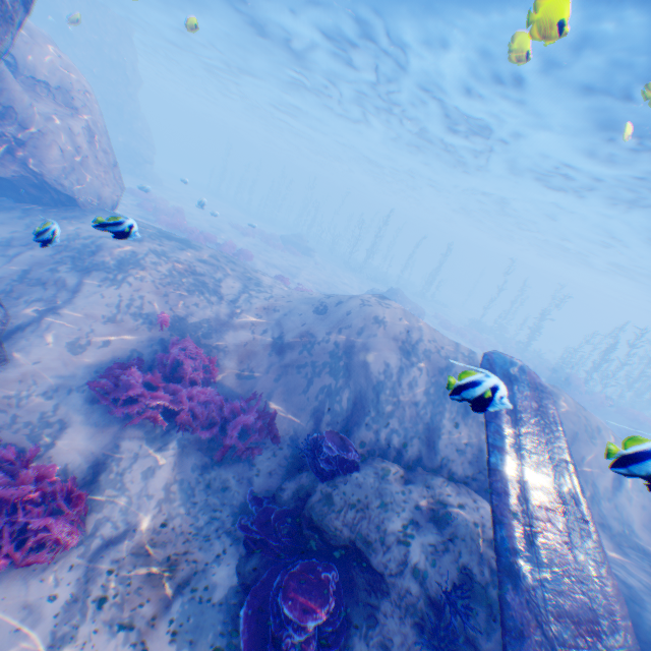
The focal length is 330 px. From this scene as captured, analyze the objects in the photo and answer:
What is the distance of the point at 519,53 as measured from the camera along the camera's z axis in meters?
5.65

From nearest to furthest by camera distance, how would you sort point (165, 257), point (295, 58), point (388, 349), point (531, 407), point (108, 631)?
point (108, 631)
point (531, 407)
point (388, 349)
point (165, 257)
point (295, 58)

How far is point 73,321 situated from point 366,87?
2179cm

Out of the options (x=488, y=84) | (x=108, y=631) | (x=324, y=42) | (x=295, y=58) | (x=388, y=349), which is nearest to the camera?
(x=108, y=631)

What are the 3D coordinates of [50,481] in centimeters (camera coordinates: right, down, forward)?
(-412, 234, 488)

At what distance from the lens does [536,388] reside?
635 centimetres

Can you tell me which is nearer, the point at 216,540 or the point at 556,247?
the point at 216,540

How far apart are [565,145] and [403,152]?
1679 cm

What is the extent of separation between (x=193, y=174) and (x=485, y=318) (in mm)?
67207

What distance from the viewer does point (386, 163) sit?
38.8m

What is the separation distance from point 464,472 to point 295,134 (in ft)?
169

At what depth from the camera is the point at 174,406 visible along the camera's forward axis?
20.2 feet

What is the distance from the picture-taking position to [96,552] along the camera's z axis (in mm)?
4512

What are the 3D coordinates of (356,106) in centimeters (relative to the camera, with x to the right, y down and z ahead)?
(235, -1659, 2464)

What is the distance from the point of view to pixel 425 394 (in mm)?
7988

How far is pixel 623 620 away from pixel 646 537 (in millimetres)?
3942

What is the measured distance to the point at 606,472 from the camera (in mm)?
7895

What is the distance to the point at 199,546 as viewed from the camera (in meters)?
5.19

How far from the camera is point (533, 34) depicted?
161 inches

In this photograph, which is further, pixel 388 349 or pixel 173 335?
pixel 388 349

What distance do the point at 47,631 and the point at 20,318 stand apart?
5.65m

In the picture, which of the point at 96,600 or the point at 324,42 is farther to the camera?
the point at 324,42

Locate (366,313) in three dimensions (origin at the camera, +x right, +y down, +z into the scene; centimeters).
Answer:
(110, -31, 870)
